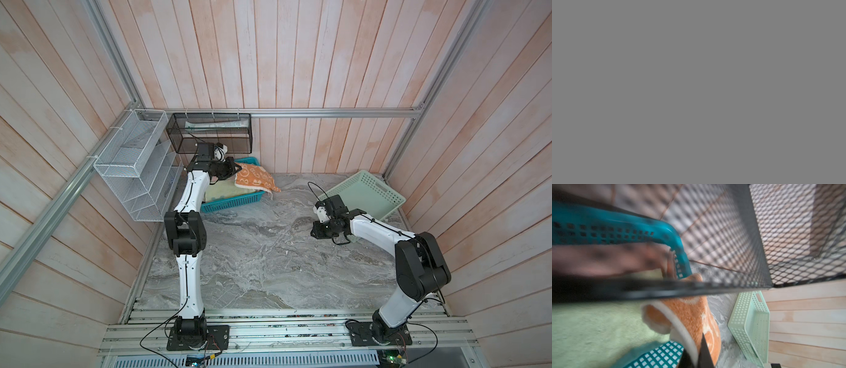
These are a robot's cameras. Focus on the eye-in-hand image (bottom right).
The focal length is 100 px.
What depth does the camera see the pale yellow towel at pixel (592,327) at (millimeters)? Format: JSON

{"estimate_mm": 148}

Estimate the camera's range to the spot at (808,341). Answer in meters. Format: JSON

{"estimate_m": 0.589}

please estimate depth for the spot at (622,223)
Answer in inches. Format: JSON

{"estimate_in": 6.4}

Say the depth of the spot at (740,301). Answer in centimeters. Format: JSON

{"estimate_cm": 53.6}

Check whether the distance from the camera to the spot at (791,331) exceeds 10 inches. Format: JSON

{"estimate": true}

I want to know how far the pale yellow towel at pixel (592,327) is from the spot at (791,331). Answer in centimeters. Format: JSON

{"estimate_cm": 92.7}

